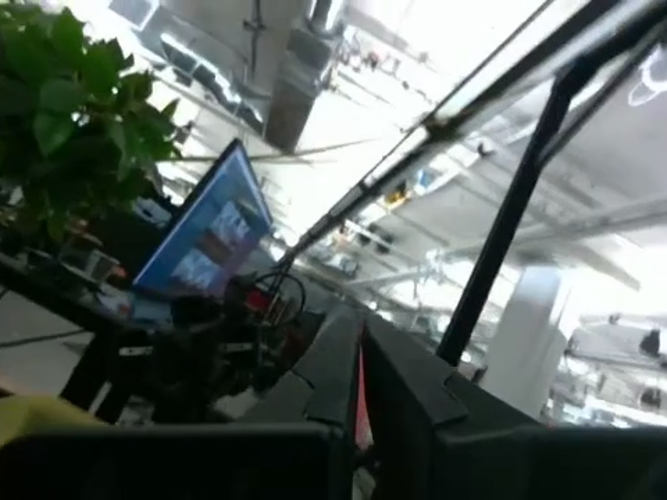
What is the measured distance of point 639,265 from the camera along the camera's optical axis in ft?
10.000

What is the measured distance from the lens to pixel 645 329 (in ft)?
11.176

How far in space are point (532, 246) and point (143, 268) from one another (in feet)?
9.913

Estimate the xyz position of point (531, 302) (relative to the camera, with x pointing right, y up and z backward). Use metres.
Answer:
(1.425, -0.376, -3.275)

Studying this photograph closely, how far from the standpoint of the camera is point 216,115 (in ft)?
11.917

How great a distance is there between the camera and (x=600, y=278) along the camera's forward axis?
3339 mm

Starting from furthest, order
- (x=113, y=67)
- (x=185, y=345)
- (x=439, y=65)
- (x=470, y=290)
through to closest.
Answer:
(x=439, y=65) → (x=470, y=290) → (x=185, y=345) → (x=113, y=67)

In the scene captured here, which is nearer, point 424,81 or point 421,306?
point 424,81

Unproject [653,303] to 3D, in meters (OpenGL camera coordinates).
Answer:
(2.272, -0.380, -3.234)

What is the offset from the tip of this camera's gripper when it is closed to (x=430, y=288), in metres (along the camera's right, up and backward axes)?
(0.903, -0.342, -4.178)

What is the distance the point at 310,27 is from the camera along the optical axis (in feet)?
8.852

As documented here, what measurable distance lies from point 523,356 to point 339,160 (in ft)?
6.304

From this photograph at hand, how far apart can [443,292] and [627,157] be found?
6.896 feet

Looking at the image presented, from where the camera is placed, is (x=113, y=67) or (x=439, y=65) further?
(x=439, y=65)

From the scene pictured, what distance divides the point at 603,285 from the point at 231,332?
351.0cm

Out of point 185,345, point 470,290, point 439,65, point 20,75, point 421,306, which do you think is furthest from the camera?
point 421,306

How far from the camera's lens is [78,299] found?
103.4cm

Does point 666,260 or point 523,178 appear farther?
point 666,260

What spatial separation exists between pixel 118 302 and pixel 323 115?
2.442 meters

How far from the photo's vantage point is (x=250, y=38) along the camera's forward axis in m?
3.136

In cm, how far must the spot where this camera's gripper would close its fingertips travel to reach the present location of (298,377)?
3.9

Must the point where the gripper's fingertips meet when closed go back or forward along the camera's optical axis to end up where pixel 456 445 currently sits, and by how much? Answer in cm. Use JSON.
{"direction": "back", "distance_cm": 5.8}

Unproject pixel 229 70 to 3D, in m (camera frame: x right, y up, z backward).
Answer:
(-0.798, 1.383, -3.439)

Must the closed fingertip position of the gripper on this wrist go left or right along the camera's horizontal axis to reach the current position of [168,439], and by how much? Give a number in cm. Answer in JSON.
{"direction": "left", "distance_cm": 2.0}

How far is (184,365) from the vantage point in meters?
0.550

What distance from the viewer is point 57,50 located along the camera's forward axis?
0.315 m

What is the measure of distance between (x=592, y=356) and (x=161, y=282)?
3618 mm
